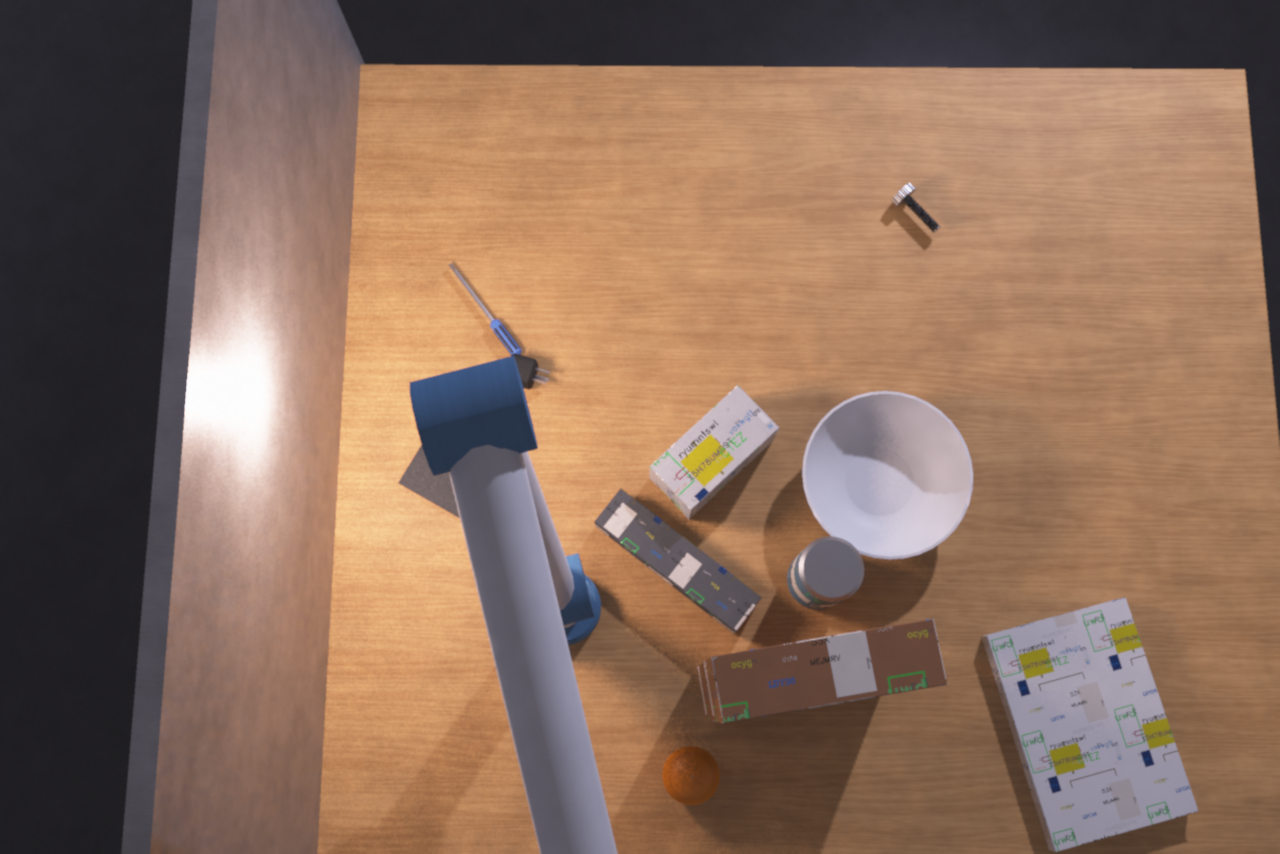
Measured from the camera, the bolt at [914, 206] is 152 cm away.
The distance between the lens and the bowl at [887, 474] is 148 cm.
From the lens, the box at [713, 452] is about 141 cm away.
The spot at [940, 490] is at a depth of 146 cm.
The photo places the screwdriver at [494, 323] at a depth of 150 cm.
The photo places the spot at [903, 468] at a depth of 148 cm.
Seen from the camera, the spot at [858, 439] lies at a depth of 148 cm.
